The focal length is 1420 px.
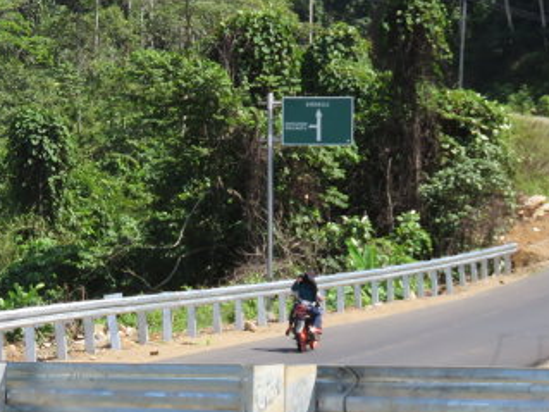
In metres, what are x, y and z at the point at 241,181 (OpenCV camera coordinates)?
(-0.78, -0.57, 34.00)

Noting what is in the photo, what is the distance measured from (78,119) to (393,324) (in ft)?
90.6

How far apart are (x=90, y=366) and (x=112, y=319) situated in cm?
1505

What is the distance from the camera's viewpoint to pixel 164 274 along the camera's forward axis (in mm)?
34045

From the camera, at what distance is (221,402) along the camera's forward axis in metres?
6.09

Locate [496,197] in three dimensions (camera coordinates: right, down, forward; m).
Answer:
(5.61, -0.23, 36.89)

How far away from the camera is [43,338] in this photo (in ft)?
72.0

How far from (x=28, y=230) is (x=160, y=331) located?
11.8 meters

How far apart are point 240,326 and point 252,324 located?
600 mm

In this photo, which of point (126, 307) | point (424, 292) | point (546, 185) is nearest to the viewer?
point (126, 307)

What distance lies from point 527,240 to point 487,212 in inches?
147

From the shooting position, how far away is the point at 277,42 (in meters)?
34.6

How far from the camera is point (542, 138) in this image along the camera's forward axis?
162 feet

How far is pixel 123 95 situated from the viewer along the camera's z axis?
3519 centimetres

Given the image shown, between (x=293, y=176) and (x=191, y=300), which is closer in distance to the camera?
(x=191, y=300)

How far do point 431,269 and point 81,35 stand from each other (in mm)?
34069

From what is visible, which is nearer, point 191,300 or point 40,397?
point 40,397

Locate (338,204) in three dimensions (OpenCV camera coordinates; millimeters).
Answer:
(1502, -44, 34162)

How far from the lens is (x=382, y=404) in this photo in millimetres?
5811

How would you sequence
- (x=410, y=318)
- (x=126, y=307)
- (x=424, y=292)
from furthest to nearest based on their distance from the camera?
1. (x=424, y=292)
2. (x=410, y=318)
3. (x=126, y=307)

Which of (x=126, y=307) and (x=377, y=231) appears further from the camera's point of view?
(x=377, y=231)

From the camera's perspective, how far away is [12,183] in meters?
35.7

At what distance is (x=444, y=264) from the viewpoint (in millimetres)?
31379
